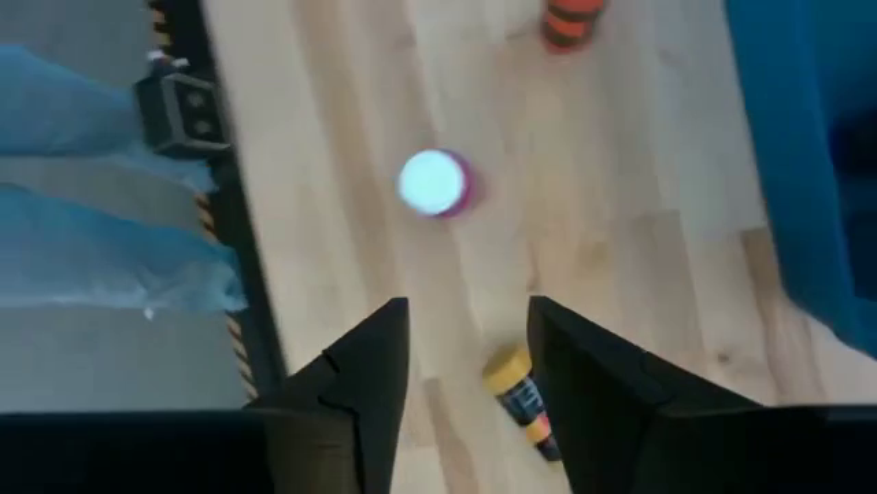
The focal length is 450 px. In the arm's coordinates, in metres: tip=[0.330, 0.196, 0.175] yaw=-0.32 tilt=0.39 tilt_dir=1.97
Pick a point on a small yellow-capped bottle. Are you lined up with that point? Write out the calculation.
Small yellow-capped bottle: at (521, 398)
Where the gripper would land: (526, 254)
Offset right in the picture ≈ 0.000 m
Offset up in the picture ≈ -0.081 m
Picture right, in the arm's axes = (cos(yaw), sin(yaw)) = (cos(-0.32), sin(-0.32)) = (0.949, -0.315)
Picture up, in the arm's axes = (-sin(yaw), cos(yaw)) = (0.315, 0.949)
Move = offset right × picture right + offset up × picture up = 0.000 × (0.949, -0.315) + (-0.081) × (0.315, 0.949) = (-0.026, -0.077) m
New position = tip + move = (0.330, 0.196) + (-0.026, -0.077) = (0.304, 0.119) m
Length of the move = √((-0.026)² + (-0.077)²) = 0.081 m
Lined up (within 0.02 m)? 0.081 ≥ 0.02, so no
